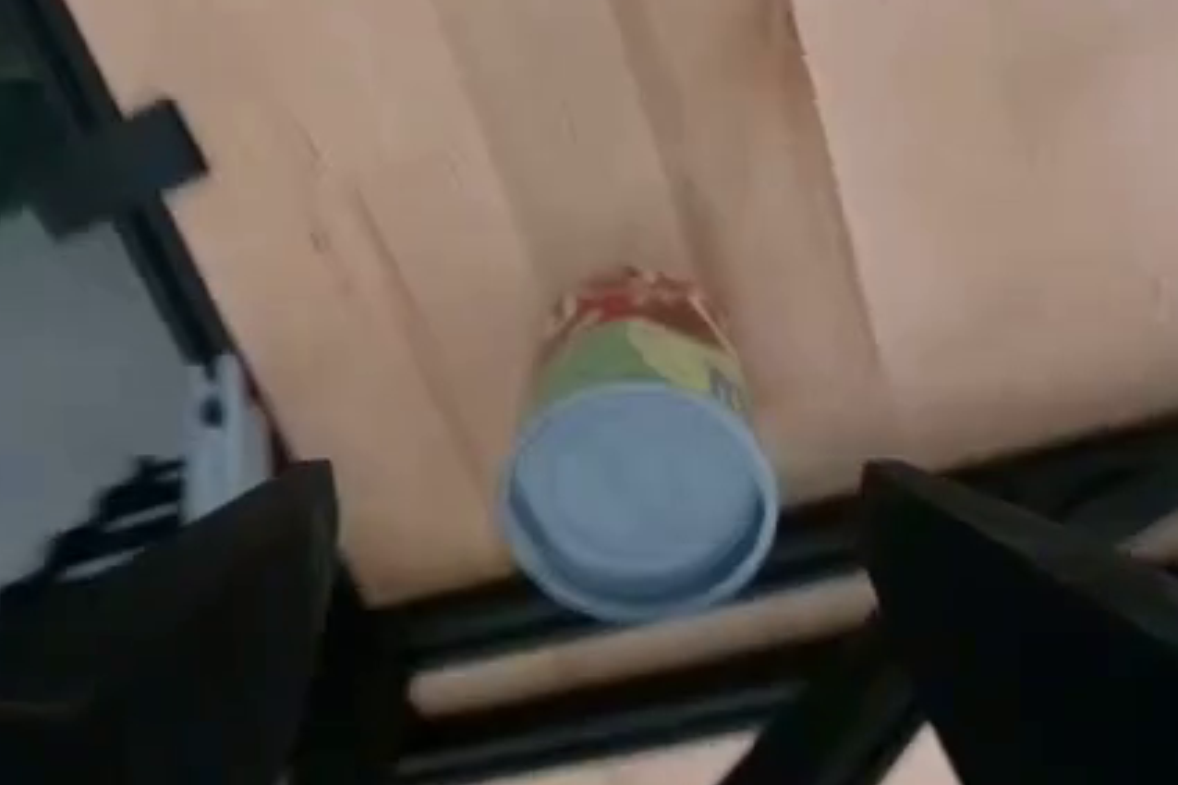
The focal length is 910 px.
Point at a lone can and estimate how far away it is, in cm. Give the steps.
Pixel: (636, 478)
Edge pixels: (498, 488), (748, 412)
Size in the image = √((748 - 498)² + (488 - 412)²) = 261 px
True size ≈ 6.4 cm
Distance = focal length · true size / size in the image = 910 · 6.4 / 261 = 22.3 cm
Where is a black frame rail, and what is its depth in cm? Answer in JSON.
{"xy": [1165, 472], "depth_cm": 28.2}
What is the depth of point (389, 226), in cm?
29.8
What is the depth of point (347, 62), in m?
0.28
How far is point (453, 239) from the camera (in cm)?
29.7
